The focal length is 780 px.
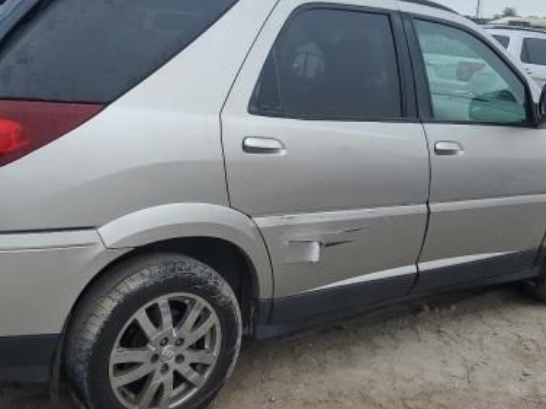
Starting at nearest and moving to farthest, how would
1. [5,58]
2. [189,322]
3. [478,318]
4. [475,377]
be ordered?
1. [5,58]
2. [189,322]
3. [475,377]
4. [478,318]

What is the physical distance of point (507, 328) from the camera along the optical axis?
445 centimetres

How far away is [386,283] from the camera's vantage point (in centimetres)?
366

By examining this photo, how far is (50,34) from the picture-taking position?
2.58 m

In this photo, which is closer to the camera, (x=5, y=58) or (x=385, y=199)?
(x=5, y=58)

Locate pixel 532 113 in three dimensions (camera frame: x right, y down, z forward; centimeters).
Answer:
(136, -48, 417)

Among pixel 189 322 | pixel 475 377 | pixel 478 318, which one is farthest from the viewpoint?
pixel 478 318

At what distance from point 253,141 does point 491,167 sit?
1.50 m

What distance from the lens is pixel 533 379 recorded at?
3851 millimetres

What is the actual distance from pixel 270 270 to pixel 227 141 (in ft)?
1.95

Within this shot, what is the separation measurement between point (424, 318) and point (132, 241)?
7.52ft

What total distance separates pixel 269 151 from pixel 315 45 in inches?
22.9

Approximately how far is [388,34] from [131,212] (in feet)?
5.21

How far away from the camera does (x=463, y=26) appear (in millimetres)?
3966

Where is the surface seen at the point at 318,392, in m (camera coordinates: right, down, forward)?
(0.20, 0.84, 3.52)

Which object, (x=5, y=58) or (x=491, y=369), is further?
(x=491, y=369)

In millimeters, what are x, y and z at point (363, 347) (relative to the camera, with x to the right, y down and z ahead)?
(463, 732, 4029)

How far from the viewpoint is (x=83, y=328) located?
2.72m

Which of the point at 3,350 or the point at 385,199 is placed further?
the point at 385,199

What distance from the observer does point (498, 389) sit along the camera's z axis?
3.71 metres

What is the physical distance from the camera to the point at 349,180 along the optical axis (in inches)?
130

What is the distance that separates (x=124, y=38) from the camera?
2726mm

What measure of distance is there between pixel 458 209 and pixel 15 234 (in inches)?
86.2
